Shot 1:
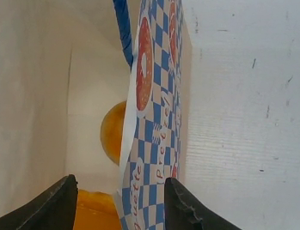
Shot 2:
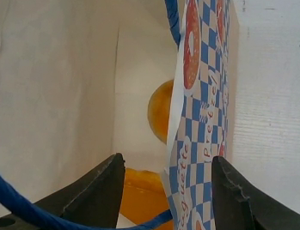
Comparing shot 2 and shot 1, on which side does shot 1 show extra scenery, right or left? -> right
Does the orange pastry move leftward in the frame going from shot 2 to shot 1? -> yes
